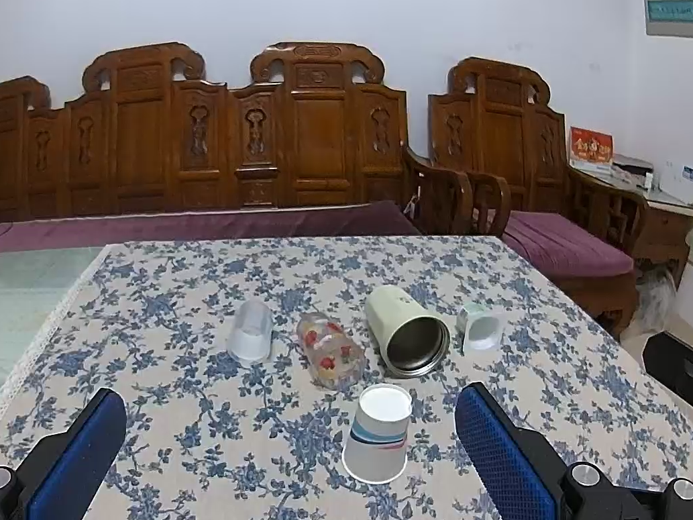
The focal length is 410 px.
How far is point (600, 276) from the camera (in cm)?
109.7
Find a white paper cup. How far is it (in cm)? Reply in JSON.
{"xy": [376, 439], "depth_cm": 35.1}
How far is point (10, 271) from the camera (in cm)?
81.4
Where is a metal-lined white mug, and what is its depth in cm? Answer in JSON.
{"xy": [413, 337], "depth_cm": 53.9}
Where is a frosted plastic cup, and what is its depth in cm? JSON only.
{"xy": [253, 325], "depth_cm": 54.5}
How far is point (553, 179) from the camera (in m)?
1.573
